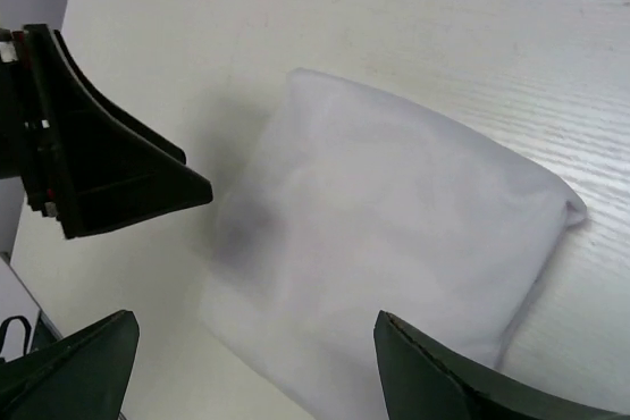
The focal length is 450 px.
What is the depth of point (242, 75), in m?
0.397
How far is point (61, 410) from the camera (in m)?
0.098
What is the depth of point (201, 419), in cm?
42.9
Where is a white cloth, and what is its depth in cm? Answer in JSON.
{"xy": [370, 203], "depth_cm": 31.7}
